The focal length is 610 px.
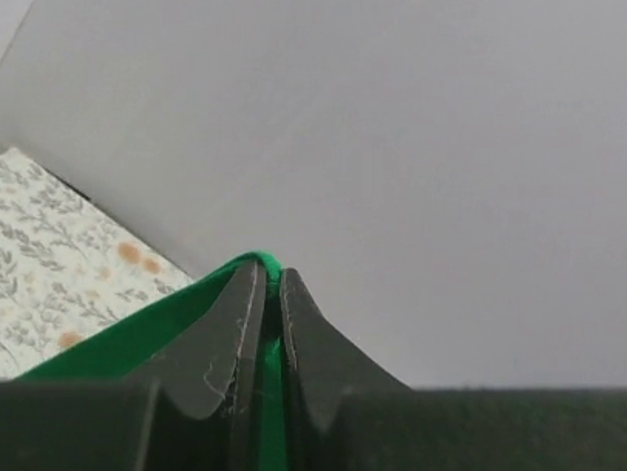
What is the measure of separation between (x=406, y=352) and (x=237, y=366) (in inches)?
38.62

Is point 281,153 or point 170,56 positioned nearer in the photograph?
point 170,56

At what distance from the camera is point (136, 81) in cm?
82.5

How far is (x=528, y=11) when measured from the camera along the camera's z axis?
2.393 feet

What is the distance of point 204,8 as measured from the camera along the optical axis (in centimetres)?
76.0

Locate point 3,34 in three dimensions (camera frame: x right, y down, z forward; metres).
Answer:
(-0.404, -0.262, 0.750)

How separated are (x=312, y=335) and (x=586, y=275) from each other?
918 mm

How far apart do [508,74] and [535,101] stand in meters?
0.050

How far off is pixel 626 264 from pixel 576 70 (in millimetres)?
312

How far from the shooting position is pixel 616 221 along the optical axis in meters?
0.869

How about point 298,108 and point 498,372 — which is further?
point 498,372

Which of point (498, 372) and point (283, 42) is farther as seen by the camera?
point (498, 372)

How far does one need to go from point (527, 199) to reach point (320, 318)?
819 millimetres

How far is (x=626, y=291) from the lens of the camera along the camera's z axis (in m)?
0.929

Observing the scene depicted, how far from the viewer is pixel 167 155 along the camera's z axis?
888 mm

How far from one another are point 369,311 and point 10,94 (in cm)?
64.6

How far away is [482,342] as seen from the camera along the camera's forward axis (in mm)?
1010

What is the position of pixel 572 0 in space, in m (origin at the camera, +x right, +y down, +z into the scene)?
(0.305, -0.277, 0.717)

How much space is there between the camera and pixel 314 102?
82.3 cm

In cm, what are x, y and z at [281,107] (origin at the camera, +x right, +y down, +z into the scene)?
(-4.4, -17.7, 83.0)

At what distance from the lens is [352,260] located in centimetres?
95.2

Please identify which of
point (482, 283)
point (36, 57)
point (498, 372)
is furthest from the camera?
point (498, 372)

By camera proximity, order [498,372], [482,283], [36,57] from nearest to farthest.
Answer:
[36,57] < [482,283] < [498,372]
